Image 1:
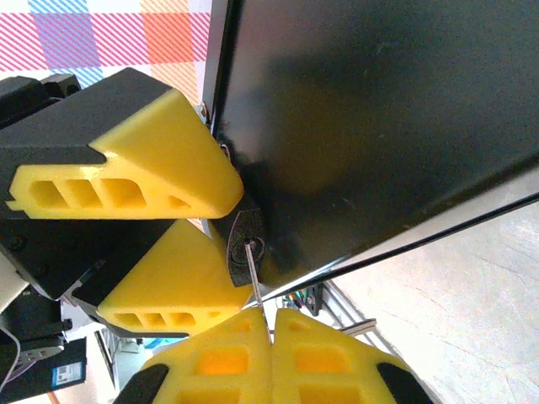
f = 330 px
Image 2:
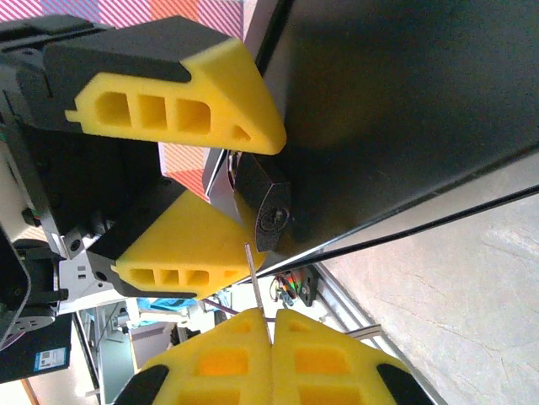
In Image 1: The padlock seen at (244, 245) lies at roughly 0.11m from the camera.
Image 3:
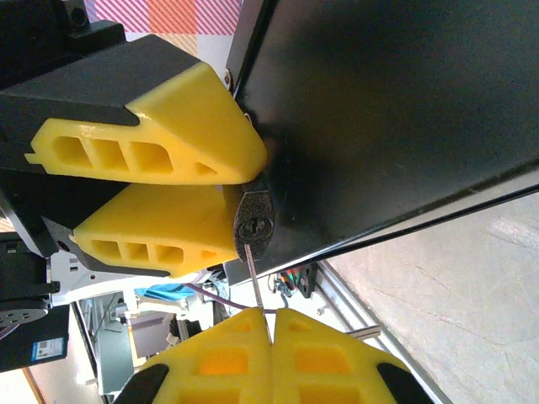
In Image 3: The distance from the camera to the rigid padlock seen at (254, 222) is 0.10m.
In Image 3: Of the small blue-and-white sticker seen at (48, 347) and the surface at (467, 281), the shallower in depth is the surface at (467, 281).
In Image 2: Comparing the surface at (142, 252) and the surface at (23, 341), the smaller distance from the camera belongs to the surface at (142, 252).
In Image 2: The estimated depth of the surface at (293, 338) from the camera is 0.07m.
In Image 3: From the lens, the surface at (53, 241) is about 0.13m away.
